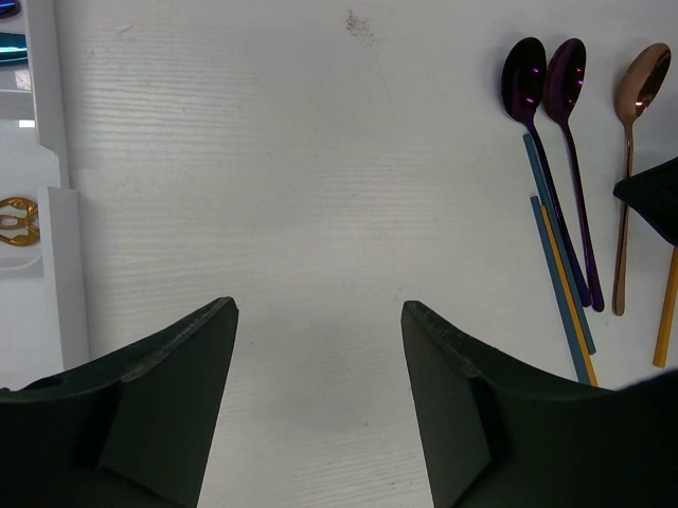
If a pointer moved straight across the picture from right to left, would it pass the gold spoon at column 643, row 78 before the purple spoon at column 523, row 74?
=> Yes
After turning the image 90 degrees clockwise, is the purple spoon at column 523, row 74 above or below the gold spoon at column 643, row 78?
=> Above
